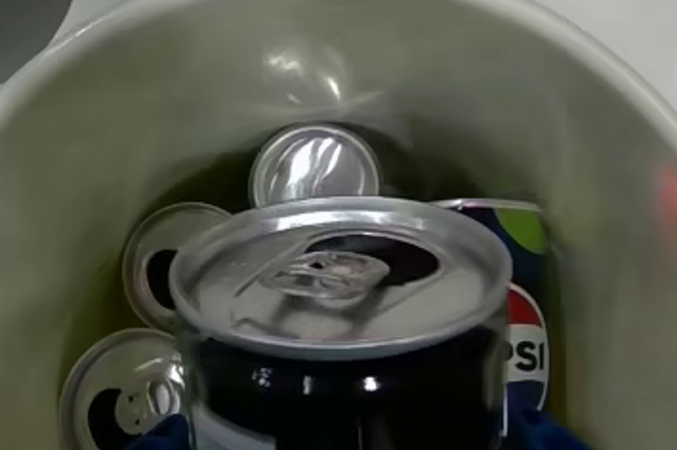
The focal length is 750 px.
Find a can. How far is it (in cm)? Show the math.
Pixel: (147, 258)
Opposite edges: (137, 315), (189, 202)
Apparent size = √((189 − 137)² + (315 − 202)²) = 124 px
Real size ≈ 4.6 cm
Depth = focal length × real size ÷ apparent size = 750 × 4.6 ÷ 124 = 27.8 cm
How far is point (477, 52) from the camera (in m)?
0.198
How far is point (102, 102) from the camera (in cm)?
19.8
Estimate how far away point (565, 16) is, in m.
0.402
